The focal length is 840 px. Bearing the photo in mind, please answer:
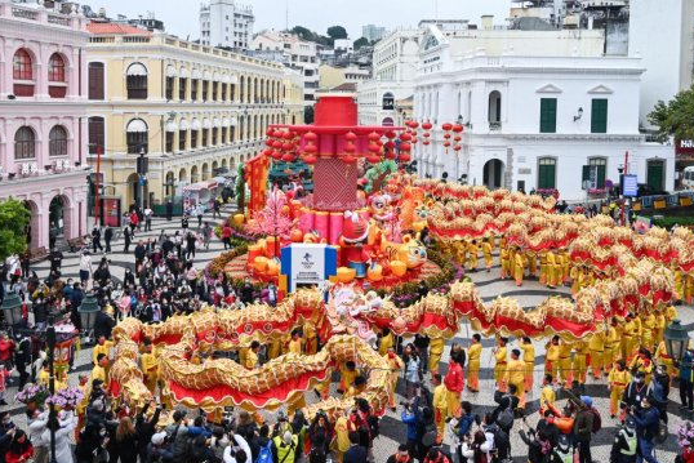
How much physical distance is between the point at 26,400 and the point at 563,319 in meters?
10.5

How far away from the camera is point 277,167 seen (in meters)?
59.6

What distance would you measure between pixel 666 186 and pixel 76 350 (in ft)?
134

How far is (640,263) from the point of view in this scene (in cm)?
2134

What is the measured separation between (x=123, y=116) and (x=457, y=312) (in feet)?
117

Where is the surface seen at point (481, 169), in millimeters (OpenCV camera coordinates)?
(8142, -3740, 51071)

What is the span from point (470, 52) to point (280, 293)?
124 ft

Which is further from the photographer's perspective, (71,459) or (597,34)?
(597,34)

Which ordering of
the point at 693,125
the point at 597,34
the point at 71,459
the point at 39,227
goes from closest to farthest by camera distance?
the point at 71,459, the point at 39,227, the point at 693,125, the point at 597,34

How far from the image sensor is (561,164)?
5018 centimetres

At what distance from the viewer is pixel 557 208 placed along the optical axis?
4315 centimetres

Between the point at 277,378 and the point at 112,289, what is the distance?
12.9 meters

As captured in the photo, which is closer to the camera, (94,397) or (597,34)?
(94,397)

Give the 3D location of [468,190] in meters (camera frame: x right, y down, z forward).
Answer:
(5.45, -1.85, 37.79)

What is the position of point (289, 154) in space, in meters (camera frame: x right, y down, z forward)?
(-1.93, -2.61, 28.40)

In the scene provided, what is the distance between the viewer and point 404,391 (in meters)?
18.1

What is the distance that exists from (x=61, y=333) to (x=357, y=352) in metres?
5.99

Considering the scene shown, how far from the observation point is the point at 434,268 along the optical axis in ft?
95.0

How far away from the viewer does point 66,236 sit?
1475 inches

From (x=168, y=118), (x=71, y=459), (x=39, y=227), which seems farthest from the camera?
(x=168, y=118)

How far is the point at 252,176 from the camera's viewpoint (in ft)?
115

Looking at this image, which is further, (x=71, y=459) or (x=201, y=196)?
(x=201, y=196)

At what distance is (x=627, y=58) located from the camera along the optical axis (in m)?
49.9
